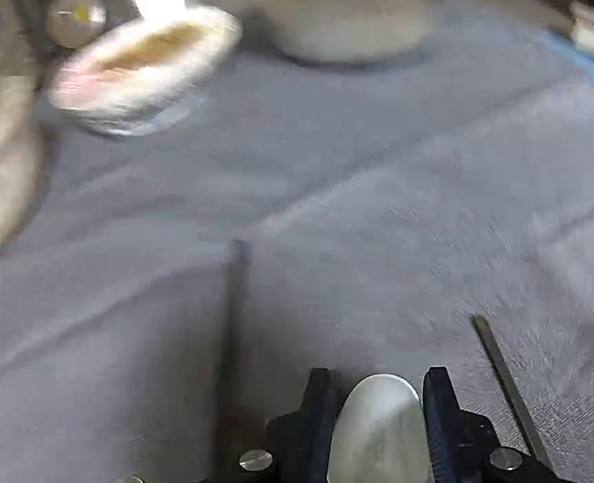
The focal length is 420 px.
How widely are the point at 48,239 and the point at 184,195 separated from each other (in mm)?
116

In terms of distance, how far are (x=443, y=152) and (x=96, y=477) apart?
0.290m

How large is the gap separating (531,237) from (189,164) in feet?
0.779

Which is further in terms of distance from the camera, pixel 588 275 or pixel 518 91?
pixel 518 91

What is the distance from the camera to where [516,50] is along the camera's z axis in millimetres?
362

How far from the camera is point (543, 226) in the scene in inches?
8.86

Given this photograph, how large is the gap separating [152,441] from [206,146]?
211mm

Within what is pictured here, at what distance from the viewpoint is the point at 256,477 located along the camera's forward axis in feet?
0.242

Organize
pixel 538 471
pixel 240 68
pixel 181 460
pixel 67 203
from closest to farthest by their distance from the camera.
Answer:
pixel 538 471, pixel 181 460, pixel 67 203, pixel 240 68

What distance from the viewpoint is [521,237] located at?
222mm

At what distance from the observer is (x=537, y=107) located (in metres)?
0.298

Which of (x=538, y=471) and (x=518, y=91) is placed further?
(x=518, y=91)

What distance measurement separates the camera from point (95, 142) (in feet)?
1.134

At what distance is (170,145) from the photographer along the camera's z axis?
1.049 ft

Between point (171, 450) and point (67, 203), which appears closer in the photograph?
point (171, 450)

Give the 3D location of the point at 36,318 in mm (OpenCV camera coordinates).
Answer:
(-176, 46, 239)

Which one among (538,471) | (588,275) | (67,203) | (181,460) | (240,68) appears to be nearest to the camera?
(538,471)

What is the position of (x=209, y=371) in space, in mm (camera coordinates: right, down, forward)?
(-46, 64, 202)

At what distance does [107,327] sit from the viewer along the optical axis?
8.93 inches

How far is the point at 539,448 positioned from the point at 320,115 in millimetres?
268

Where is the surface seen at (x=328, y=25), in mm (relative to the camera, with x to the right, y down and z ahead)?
(20, -183, 326)

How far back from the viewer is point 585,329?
0.181m

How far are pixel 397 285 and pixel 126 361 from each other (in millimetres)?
153
